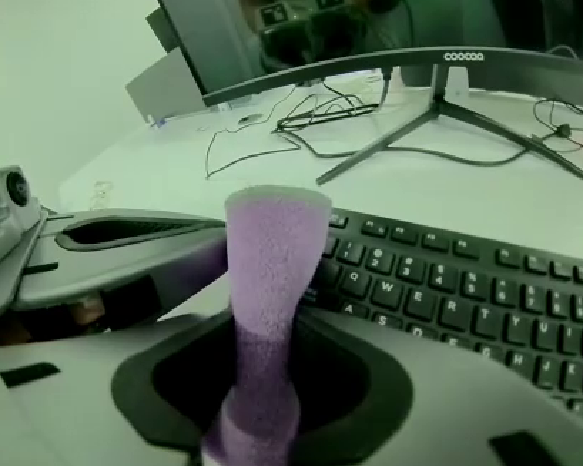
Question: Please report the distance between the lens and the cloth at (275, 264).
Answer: Around 9.9 cm.

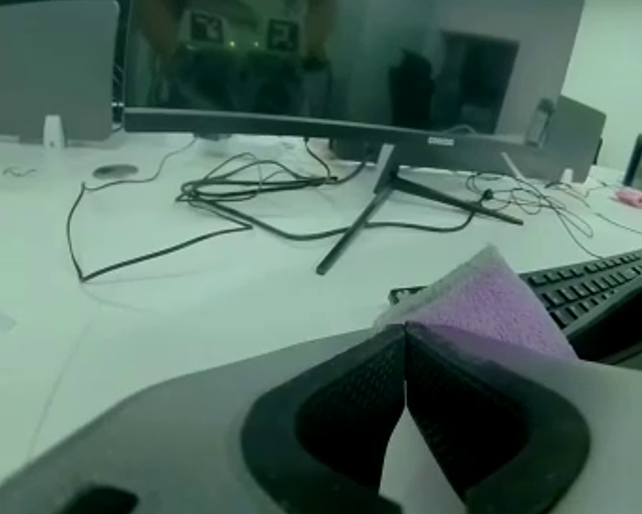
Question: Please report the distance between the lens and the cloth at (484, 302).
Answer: Around 9.7 cm.

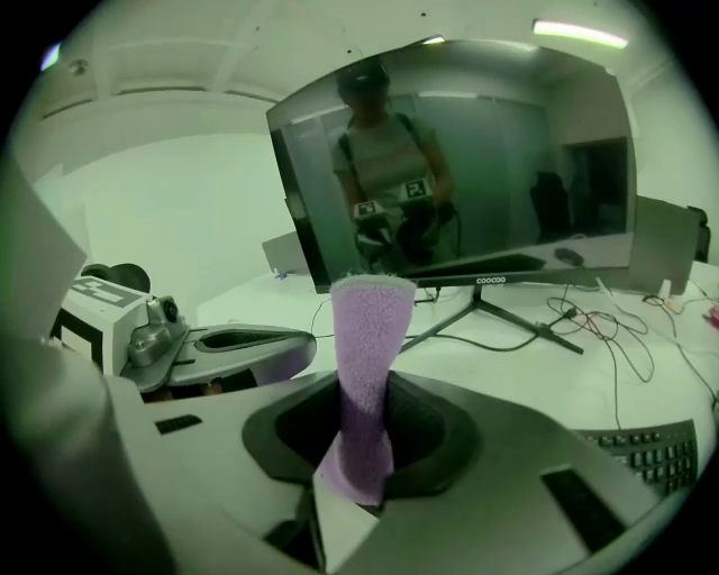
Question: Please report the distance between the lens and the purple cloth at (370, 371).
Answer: Around 8.5 cm.

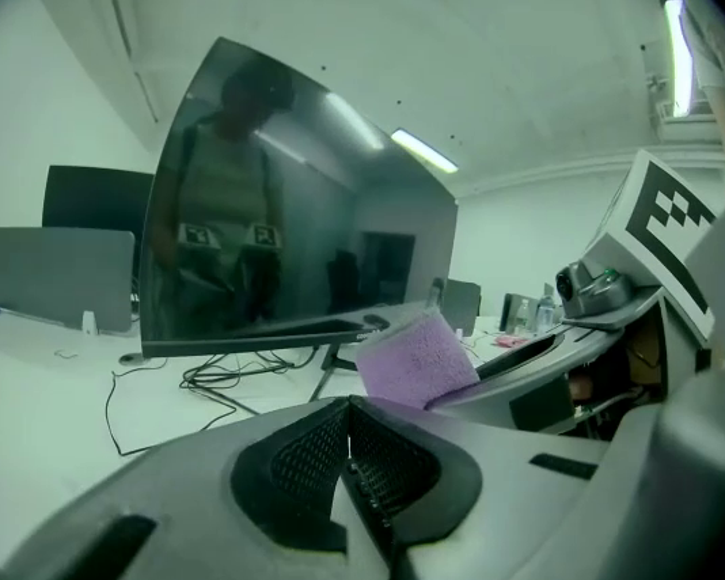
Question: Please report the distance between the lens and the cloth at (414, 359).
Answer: Around 11.6 cm.

